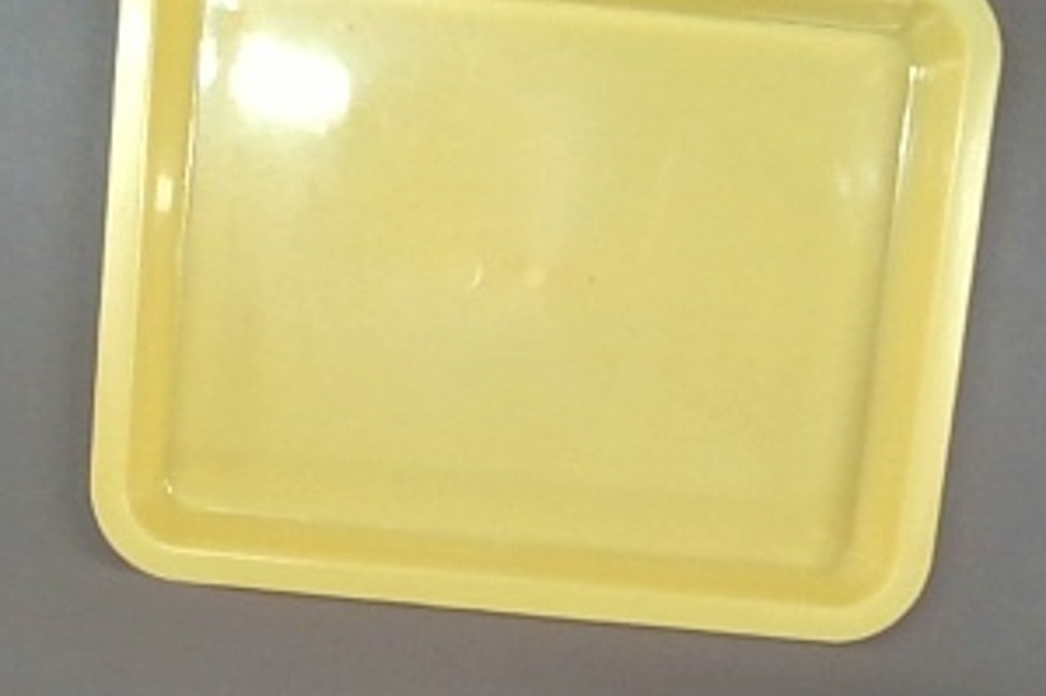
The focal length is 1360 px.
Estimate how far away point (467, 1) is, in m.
0.536
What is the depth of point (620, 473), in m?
0.562
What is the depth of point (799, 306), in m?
0.552
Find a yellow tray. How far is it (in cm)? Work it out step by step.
Pixel: (533, 267)
Endpoints: (107, 224), (967, 308)
Apparent size = sqrt((967 - 107)^2 + (308 - 224)^2) = 864 px
Physical size ≈ 33.8 cm
Distance = focal length * physical size / apparent size = 1360 * 33.8 / 864 = 53.2 cm
